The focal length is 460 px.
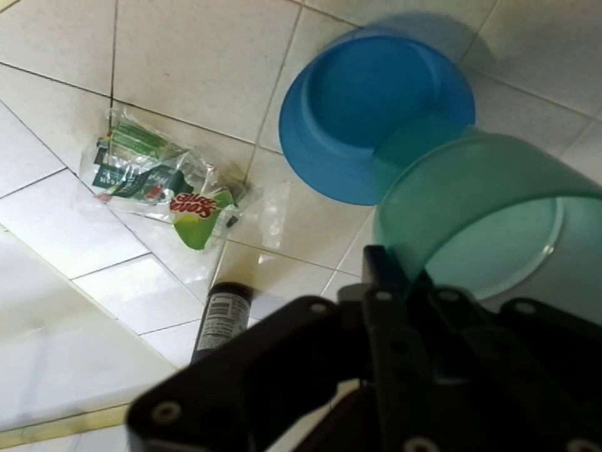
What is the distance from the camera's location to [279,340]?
0.106 metres

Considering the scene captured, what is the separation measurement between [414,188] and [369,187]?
171 millimetres

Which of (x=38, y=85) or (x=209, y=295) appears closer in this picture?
(x=38, y=85)

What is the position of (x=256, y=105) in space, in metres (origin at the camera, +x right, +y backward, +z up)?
(-0.032, -0.330, 0.087)

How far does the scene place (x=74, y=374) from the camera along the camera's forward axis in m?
0.775

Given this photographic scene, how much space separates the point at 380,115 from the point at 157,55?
157 mm

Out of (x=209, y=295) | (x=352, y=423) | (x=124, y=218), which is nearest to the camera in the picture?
(x=352, y=423)

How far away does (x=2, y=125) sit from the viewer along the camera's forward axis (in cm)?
35.3

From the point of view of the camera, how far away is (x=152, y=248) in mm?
443

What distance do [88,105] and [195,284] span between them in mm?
210

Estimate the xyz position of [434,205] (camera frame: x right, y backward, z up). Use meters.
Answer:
(0.045, -0.156, 0.007)

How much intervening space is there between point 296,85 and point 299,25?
0.036 metres

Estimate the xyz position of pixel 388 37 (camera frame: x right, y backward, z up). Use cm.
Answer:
(5.4, -28.6, 11.7)

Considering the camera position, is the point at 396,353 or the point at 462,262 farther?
the point at 462,262

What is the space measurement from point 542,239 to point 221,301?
317mm

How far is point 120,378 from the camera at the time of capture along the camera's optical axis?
0.716 m

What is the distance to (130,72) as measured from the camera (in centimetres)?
31.9

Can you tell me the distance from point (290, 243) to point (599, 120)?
259mm

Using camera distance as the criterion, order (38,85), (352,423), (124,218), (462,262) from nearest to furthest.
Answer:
(352,423), (462,262), (38,85), (124,218)

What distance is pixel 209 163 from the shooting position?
1.195 feet

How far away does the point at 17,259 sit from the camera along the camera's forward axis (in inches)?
27.47

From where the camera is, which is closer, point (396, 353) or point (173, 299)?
point (396, 353)

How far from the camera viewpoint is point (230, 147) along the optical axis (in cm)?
35.6
